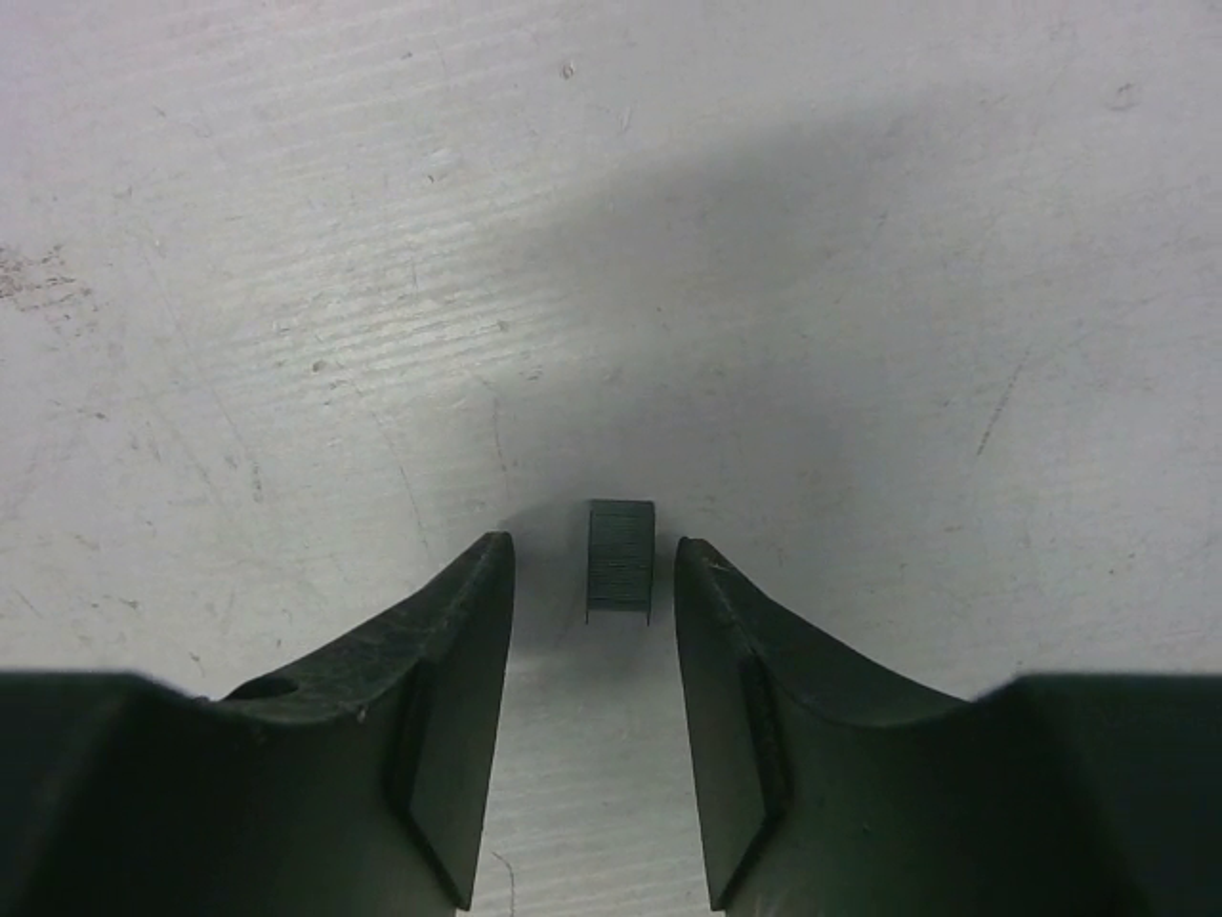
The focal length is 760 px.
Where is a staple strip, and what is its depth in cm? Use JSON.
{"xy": [619, 558], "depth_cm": 15.1}
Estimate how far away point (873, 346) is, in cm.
14.2
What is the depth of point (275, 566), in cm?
15.2
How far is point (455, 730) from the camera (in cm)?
9.0
